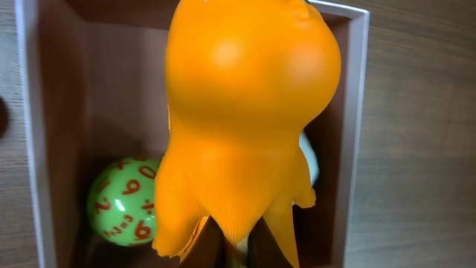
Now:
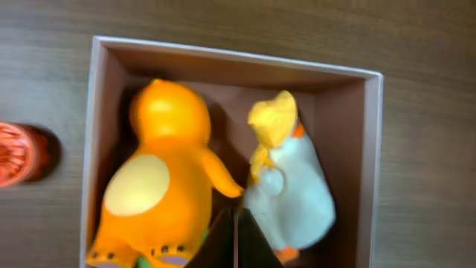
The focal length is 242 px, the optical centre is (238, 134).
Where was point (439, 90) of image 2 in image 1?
[422, 40]
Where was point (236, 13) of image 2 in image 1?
out of view
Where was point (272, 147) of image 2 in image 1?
hidden
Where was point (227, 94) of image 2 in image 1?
hidden
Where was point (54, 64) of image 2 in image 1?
out of view
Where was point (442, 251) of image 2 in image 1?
[412, 200]
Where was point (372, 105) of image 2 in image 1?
[357, 49]
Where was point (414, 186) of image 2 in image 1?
[391, 140]
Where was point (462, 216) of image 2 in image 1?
[432, 166]
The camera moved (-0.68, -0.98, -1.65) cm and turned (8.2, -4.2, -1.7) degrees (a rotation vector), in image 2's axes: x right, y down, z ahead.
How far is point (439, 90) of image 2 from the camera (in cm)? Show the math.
Same point in image 1: (422, 40)
Lens distortion: small
With the camera's turn undone = (422, 40) rotated by (-8.2, 4.2, 1.7) degrees = (445, 79)
Disparity in y = 79 - 90 = -11 px
Pixels from centre = 79 - 134 = -55 px
Depth = (focal length * move down - pixels from centre * move ahead) / disparity = (242 * (-0.98) - (-55) * (-1.65)) / (-11) = (-237.16 - 90.75) / (-11) = -327.91 / (-11) = 29.8 cm
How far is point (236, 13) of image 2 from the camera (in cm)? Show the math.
Same point in image 1: out of view, so can't triangulate
Depth ~ 24.8 cm
